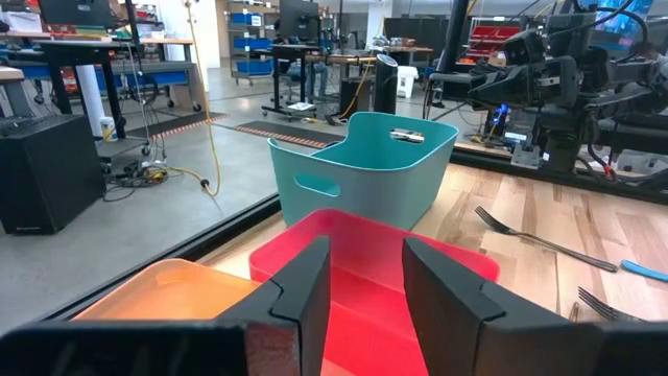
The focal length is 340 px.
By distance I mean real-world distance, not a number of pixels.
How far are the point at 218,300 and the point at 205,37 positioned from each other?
5.769m

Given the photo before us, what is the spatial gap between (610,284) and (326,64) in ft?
14.988

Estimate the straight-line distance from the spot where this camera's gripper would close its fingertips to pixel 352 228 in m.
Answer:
0.249

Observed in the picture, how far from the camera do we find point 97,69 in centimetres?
315.2

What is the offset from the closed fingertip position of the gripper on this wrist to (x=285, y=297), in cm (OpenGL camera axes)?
(-2.0, -0.2, 4.4)

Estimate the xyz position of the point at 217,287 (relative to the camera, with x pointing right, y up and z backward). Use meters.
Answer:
(-0.092, -0.074, -0.260)

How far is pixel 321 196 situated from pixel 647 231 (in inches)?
19.03

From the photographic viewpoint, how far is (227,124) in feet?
14.372

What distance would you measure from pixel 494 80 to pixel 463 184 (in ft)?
0.614

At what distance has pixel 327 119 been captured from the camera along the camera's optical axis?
179.36 inches

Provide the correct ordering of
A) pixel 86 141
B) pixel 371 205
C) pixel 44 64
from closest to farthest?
pixel 371 205 < pixel 86 141 < pixel 44 64

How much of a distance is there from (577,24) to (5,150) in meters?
2.378

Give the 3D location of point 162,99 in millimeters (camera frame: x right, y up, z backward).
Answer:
(-2567, 1344, -4937)

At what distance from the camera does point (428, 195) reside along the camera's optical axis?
471mm

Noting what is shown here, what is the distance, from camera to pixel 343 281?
1.172 ft

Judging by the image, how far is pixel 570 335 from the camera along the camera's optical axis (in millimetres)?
41

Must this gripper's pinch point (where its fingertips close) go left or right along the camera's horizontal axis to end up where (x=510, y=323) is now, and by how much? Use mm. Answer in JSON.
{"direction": "right", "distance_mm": 19}

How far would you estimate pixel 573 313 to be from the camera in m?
0.327

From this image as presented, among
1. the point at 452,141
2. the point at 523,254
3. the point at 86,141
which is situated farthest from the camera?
the point at 86,141

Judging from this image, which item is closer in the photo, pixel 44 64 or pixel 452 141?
pixel 452 141

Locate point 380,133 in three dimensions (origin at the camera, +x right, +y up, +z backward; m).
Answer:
(0.076, 0.102, -0.596)

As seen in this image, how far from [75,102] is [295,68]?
2.689m

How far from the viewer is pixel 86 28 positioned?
2648 mm

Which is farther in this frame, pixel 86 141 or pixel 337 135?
pixel 337 135

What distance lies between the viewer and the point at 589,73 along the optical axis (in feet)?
1.837

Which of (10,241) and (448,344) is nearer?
(448,344)

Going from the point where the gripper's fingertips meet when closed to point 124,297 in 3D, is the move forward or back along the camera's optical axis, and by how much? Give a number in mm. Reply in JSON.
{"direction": "forward", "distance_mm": 130}
